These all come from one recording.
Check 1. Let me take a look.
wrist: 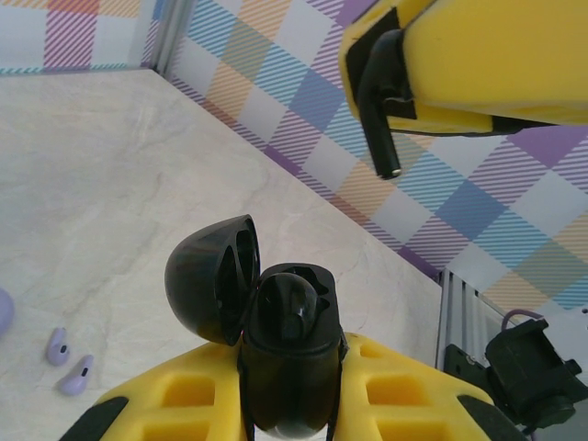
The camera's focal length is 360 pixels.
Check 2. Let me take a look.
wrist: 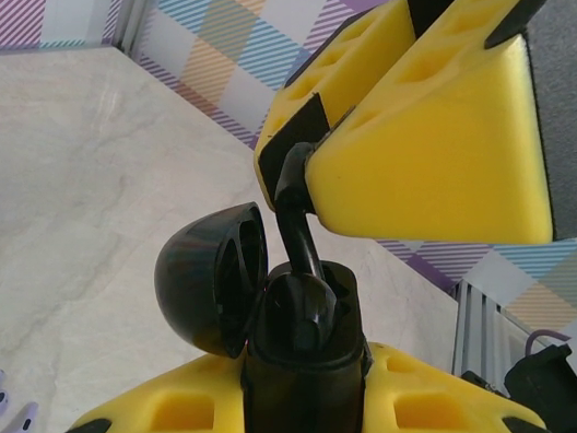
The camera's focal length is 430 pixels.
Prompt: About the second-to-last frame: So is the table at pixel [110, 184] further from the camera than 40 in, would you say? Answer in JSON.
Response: {"estimate": false}

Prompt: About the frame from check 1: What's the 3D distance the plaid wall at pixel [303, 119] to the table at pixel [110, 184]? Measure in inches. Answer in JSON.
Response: {"estimate_in": 16.0}

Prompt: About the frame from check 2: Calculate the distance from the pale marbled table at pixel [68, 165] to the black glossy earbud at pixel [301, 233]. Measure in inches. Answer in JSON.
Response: {"estimate_in": 18.2}

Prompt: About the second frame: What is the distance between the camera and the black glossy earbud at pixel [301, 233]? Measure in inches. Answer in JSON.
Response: {"estimate_in": 3.4}

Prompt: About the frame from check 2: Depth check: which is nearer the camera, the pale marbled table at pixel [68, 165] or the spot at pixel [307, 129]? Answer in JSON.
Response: {"estimate": "spot at pixel [307, 129]"}

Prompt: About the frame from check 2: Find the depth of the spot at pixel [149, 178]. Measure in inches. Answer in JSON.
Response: {"estimate_in": 20.7}

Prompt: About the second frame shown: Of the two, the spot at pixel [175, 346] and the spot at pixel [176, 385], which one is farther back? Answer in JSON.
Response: {"estimate": "spot at pixel [175, 346]"}

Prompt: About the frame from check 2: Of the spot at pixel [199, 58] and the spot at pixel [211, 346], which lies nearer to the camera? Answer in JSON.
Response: {"estimate": "spot at pixel [211, 346]"}

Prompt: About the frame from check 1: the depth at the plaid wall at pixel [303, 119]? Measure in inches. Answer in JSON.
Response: {"estimate_in": 28.3}

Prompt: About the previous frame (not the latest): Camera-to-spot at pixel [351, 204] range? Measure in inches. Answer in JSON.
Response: {"estimate_in": 29.5}

